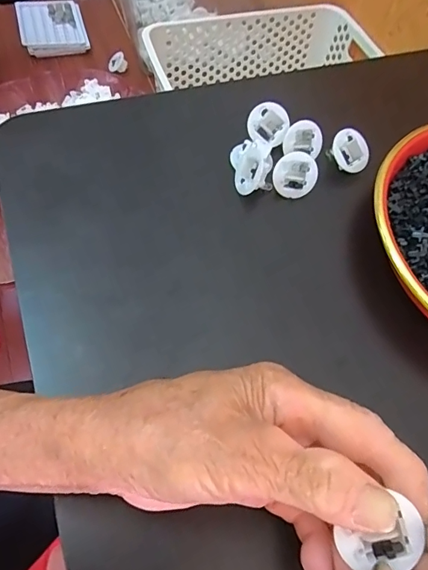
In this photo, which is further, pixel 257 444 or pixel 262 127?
pixel 262 127

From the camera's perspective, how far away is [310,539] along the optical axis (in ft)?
0.619

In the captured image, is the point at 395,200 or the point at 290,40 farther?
the point at 290,40

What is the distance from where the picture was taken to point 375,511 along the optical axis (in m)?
0.154

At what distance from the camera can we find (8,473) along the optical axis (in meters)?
0.193

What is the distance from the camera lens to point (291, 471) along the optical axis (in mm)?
156

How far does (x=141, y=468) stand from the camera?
16.1 centimetres

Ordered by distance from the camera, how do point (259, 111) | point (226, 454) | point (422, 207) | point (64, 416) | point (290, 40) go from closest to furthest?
1. point (226, 454)
2. point (64, 416)
3. point (422, 207)
4. point (259, 111)
5. point (290, 40)

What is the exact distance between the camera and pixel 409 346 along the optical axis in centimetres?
35.1

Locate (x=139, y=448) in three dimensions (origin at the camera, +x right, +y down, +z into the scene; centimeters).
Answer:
(-2.7, 6.0, 16.1)

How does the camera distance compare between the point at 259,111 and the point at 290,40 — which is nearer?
the point at 259,111

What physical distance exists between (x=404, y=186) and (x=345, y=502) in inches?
9.24

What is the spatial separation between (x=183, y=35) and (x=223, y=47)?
0.232ft

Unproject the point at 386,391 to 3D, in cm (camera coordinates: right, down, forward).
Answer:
(14.2, 8.8, 36.1)

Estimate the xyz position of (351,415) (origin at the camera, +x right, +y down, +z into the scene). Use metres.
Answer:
(0.056, 0.053, 0.180)

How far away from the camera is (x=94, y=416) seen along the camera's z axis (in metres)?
0.174

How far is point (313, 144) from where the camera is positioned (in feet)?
1.124

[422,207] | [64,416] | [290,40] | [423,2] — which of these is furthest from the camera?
[290,40]

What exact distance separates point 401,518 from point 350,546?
0.022 metres

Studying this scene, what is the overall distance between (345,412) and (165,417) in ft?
0.242

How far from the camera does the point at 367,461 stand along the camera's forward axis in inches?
6.89

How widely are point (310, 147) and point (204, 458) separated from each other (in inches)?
10.34

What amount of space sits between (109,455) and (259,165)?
21.6 centimetres
